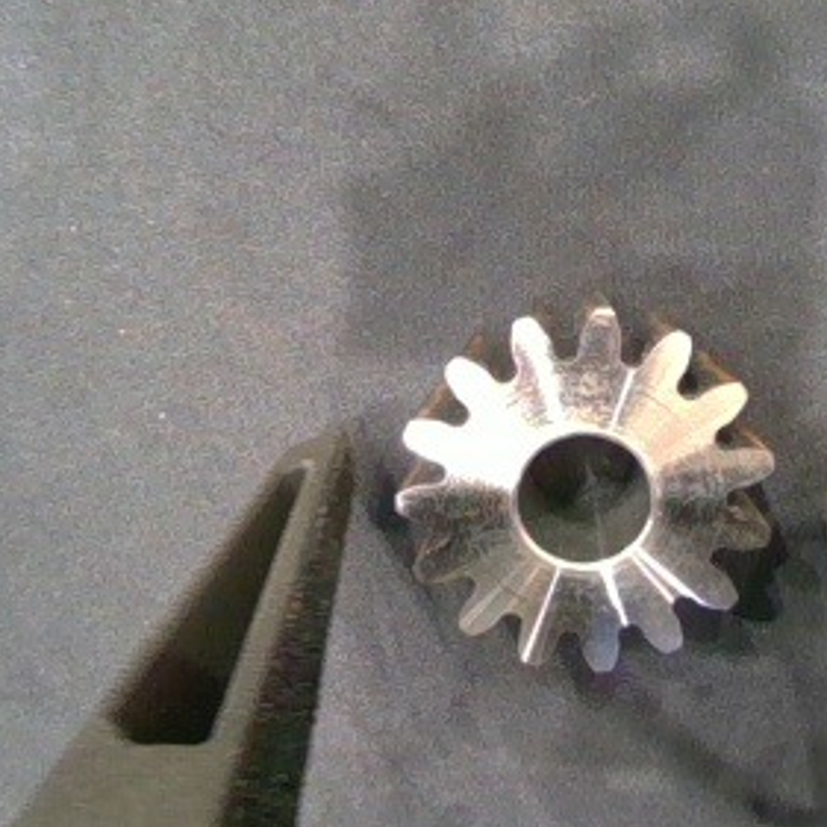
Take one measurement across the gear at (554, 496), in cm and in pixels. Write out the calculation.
True size ≈ 4.2 cm
Edges: (421, 535), (757, 438)
Apparent size = √((757 - 421)² + (535 - 438)²) = 350 px
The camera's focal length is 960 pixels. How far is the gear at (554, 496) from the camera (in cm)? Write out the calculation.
Depth = focal length × true size / apparent size = 960 × 4.2 / 350 = 11.5 cm
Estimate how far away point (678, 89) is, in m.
0.12
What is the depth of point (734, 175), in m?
0.12
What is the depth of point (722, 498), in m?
0.11
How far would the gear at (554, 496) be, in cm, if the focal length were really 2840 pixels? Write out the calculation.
Depth = focal length × true size / apparent size = 2840 × 4.2 / 350 = 34.1 cm
